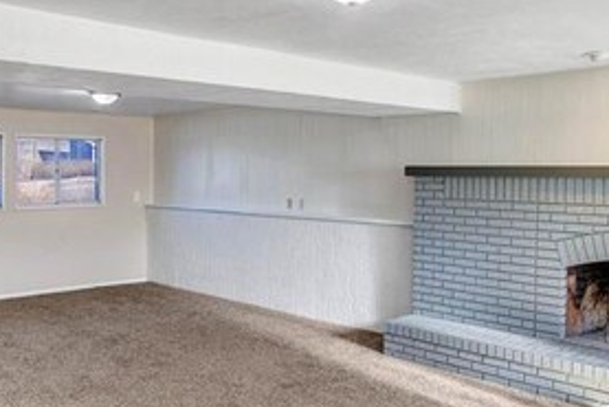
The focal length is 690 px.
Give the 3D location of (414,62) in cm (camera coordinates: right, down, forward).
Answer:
(70, -90, 456)

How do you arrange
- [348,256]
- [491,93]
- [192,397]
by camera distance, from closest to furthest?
1. [192,397]
2. [491,93]
3. [348,256]

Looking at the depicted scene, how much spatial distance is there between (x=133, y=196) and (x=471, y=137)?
486cm

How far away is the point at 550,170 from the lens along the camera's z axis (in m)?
5.00

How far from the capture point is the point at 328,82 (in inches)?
180

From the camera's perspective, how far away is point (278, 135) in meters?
7.37

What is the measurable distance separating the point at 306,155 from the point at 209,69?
3.26 meters

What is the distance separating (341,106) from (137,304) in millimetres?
3617

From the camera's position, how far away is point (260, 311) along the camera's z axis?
733 cm

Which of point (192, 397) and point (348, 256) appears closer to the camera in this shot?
point (192, 397)

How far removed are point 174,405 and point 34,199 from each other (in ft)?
15.3

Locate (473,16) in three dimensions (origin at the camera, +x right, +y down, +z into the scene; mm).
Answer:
(778, -859, 3324)

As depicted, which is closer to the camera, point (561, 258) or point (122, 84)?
point (122, 84)

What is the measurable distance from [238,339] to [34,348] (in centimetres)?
172

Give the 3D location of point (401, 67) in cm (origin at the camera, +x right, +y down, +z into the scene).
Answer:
(64, -90, 474)

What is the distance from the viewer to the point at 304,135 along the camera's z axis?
279 inches

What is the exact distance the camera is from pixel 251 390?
457 centimetres

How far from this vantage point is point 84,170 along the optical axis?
27.9 ft

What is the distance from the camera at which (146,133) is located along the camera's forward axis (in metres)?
9.00

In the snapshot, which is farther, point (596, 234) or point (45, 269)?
point (45, 269)

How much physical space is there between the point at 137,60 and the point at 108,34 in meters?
0.20

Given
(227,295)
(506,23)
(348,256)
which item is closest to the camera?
(506,23)

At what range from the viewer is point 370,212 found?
6.49 metres
